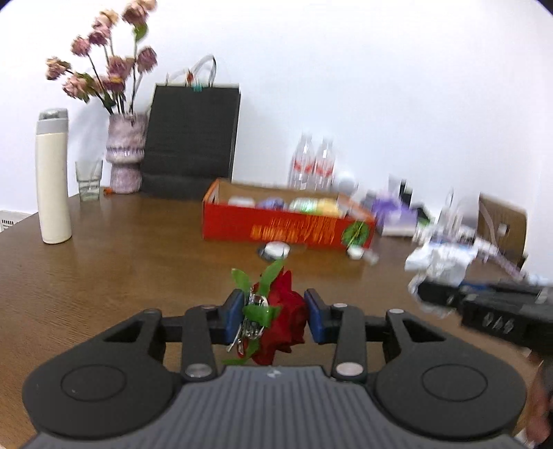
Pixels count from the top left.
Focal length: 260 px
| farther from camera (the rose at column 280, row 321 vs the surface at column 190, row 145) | The surface at column 190, row 145 |
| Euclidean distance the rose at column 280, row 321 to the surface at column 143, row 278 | 10 in |
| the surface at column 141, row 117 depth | 24 in |
